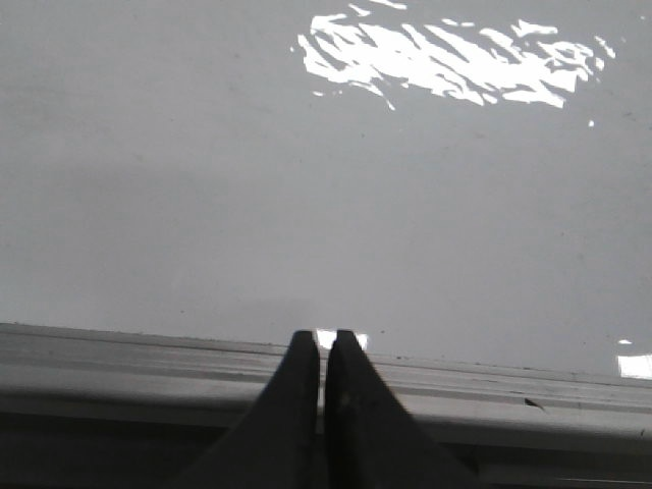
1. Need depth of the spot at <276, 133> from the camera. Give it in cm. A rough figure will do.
20 cm
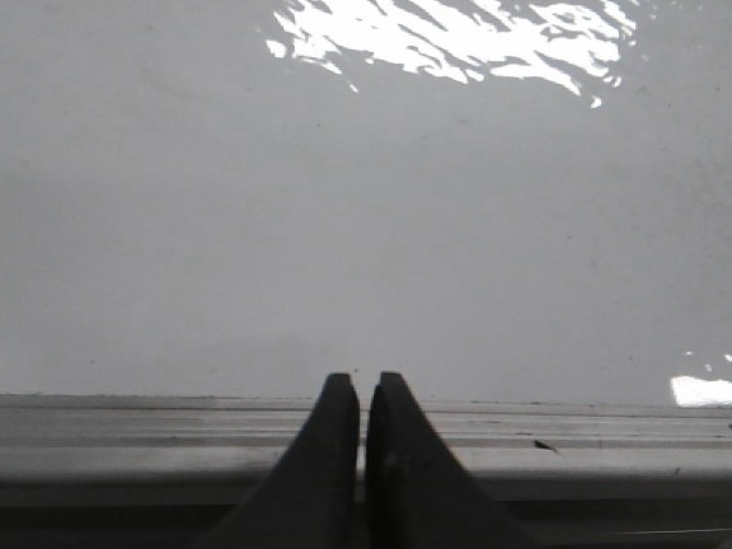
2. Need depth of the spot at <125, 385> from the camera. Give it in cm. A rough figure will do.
18 cm
